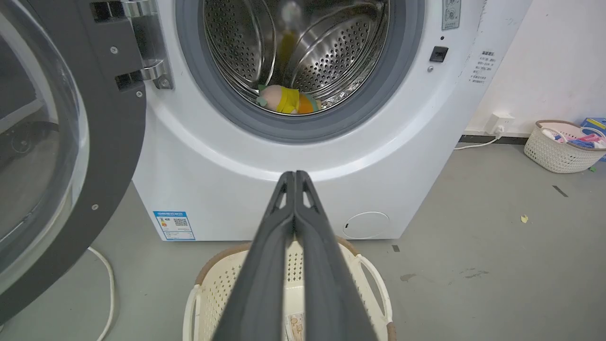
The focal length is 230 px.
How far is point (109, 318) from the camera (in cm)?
44.2
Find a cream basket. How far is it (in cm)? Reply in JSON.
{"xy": [207, 300], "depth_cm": 39.7}
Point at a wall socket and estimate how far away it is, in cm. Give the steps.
Position in the image: (502, 119)
Opposite edges: (493, 134), (505, 112)
Apparent size = √((505 − 493)² + (134 − 112)²) = 25 px
Physical size ≈ 10.8 cm
Depth = focal length × physical size ÷ apparent size = 230 × 10.8 ÷ 25 = 99.4 cm
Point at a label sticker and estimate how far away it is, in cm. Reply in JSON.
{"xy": [173, 220], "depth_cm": 51.6}
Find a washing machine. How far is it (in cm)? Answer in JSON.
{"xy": [133, 76], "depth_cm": 29.1}
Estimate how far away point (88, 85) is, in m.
0.24
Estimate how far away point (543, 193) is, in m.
0.85
